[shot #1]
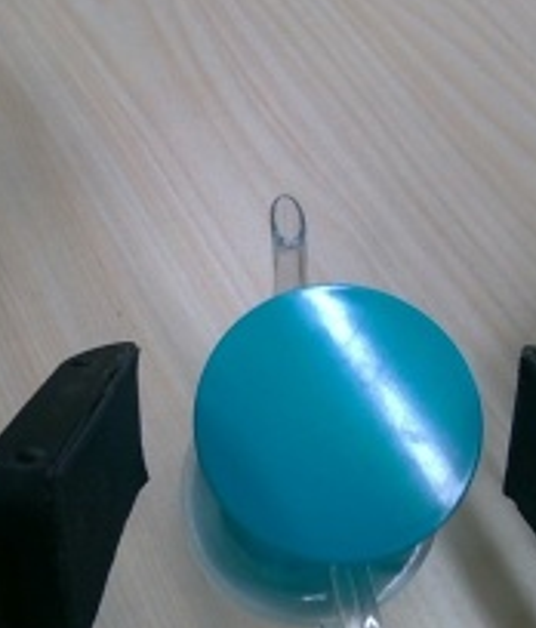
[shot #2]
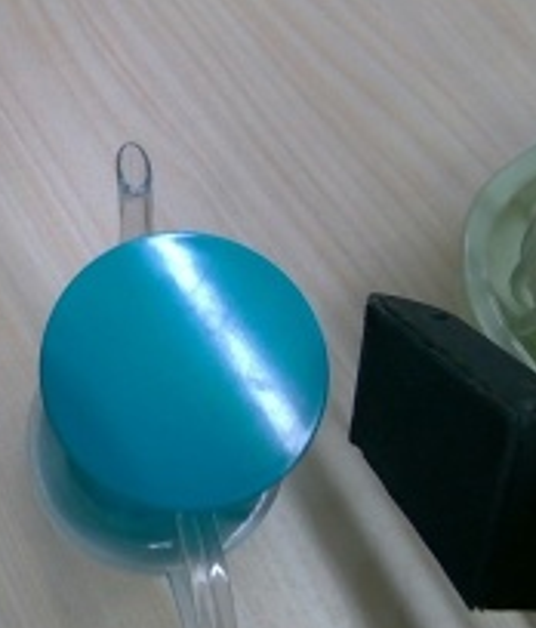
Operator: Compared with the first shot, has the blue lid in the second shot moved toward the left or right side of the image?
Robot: left
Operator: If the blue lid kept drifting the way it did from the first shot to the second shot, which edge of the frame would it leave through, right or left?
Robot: left
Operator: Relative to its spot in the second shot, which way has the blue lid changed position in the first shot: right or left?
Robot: right
